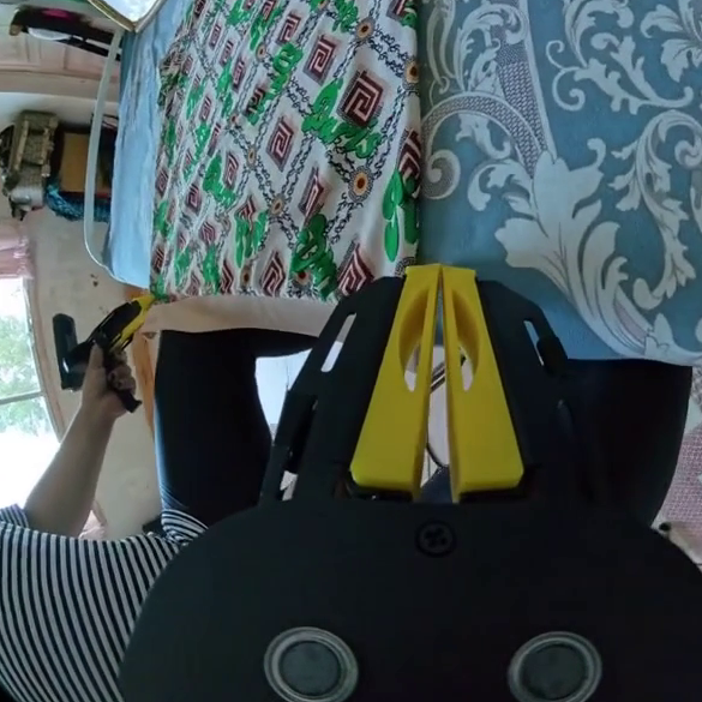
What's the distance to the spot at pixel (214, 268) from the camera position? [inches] Approximately 20.9 inches.
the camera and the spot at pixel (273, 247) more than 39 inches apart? No.
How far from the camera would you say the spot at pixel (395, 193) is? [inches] Approximately 10.3 inches.
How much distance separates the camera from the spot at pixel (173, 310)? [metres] Approximately 0.672 metres.
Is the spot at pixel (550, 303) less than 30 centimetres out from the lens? Yes.
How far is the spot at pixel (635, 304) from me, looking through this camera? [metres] Approximately 0.162 metres.
